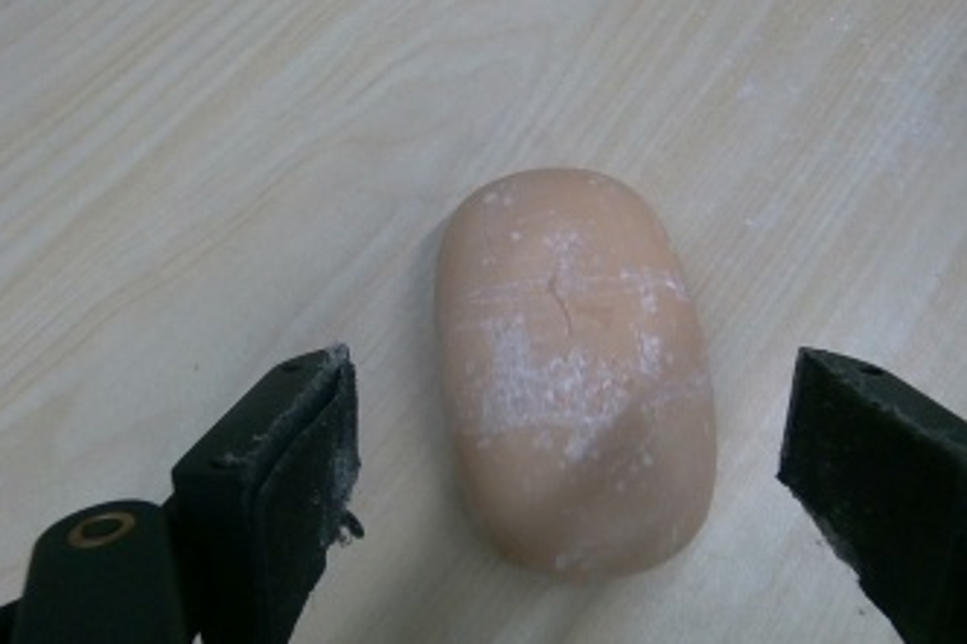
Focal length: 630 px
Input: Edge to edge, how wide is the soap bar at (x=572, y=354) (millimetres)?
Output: roughly 57 millimetres
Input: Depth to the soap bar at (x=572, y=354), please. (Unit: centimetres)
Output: Maybe 12.9 centimetres.
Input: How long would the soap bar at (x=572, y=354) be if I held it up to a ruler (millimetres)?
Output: Estimated 88 millimetres.
